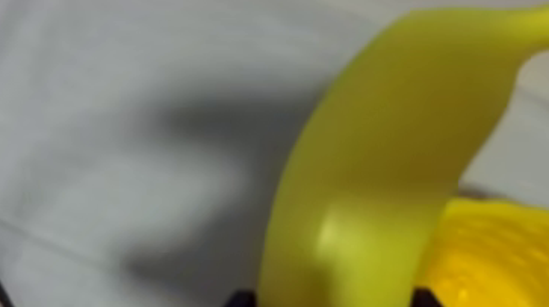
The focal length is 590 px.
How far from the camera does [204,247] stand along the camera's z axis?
0.33 metres

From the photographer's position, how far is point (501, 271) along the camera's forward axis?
0.31m

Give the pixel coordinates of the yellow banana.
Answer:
(381, 217)

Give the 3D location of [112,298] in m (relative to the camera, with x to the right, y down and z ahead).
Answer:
(-0.092, 0.080, 0.315)

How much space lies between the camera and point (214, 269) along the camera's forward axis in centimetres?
32.2

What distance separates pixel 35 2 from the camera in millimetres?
350

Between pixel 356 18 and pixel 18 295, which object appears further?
pixel 356 18

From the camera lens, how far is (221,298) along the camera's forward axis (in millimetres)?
319

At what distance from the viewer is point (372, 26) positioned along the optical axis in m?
0.36

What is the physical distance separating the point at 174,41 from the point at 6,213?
0.14 meters

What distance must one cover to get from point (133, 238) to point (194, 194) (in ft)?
0.14

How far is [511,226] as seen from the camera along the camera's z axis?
0.25 meters

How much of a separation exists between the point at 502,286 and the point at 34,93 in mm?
303

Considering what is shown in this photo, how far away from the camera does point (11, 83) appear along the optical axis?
1.108 feet

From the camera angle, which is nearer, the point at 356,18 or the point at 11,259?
the point at 11,259

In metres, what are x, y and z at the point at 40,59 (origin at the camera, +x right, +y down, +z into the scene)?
(-0.146, -0.059, 0.342)

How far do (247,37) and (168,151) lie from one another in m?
0.08
